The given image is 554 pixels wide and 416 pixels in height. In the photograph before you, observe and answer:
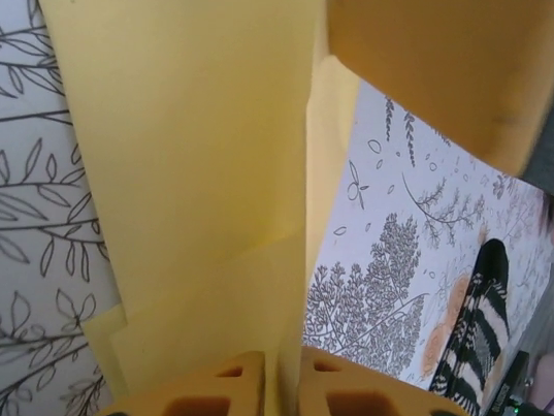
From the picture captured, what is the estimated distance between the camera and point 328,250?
5.47 inches

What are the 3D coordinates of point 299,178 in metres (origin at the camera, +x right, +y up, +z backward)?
(0.006, 0.008, -0.113)

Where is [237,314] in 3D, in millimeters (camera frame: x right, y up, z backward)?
(-10, -26, -98)

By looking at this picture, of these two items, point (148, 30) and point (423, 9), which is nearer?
point (423, 9)

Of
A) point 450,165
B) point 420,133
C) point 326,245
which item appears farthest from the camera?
point 450,165

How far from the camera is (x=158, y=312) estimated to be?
8.7 centimetres

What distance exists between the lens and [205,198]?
92mm

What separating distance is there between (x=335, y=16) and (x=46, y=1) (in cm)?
4.8

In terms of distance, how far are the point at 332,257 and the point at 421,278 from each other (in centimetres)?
8.6

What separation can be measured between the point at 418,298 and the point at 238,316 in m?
0.137

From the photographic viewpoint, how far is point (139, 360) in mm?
85

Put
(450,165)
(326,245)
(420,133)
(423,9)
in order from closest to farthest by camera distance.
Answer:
(423,9)
(326,245)
(420,133)
(450,165)

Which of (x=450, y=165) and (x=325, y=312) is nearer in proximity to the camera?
(x=325, y=312)

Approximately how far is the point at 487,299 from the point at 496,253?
3.2 cm

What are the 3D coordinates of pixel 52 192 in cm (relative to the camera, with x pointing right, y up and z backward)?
(-4.0, 0.3, -7.1)

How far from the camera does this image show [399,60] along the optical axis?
0.064 m

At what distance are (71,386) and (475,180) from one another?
242 mm

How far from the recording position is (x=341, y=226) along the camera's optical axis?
0.470 ft

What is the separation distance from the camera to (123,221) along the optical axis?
8.0cm

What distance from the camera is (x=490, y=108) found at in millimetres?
56

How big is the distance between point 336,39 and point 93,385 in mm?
82

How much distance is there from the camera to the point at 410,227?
0.187 m

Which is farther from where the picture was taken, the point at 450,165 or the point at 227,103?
the point at 450,165
